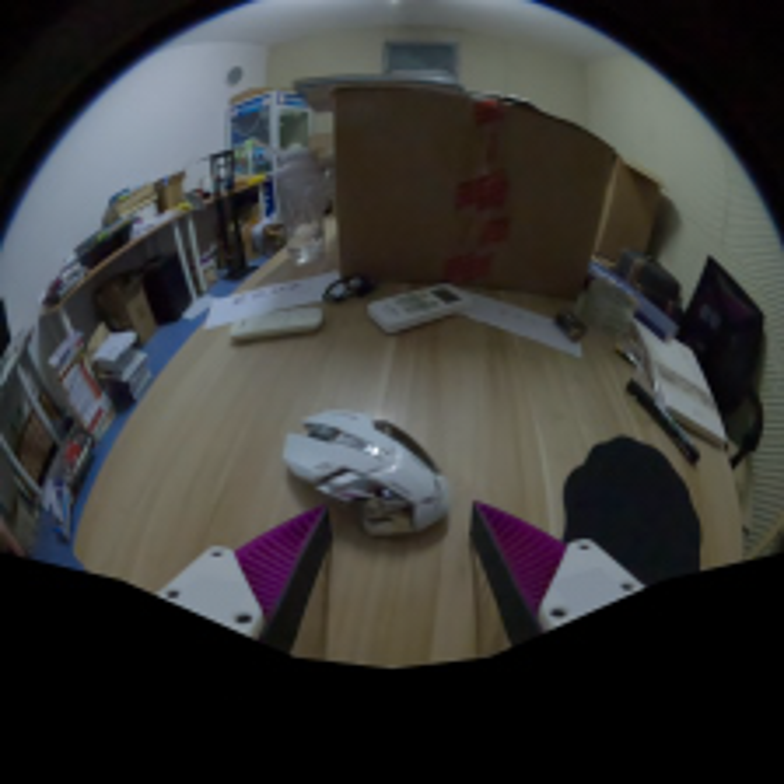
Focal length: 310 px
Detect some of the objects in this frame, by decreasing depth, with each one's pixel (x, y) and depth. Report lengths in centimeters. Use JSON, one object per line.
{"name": "white paper sheet", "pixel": [271, 299], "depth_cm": 41.7}
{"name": "clear plastic bottle", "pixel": [299, 183], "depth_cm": 41.0}
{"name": "white paper sheet", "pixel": [495, 313], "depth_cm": 39.6}
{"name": "white remote control", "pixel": [411, 309], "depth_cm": 36.2}
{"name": "white remote control", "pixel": [292, 320], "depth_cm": 35.0}
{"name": "cardboard box", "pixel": [432, 183], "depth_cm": 33.5}
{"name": "white computer mouse", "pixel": [351, 456], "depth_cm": 18.8}

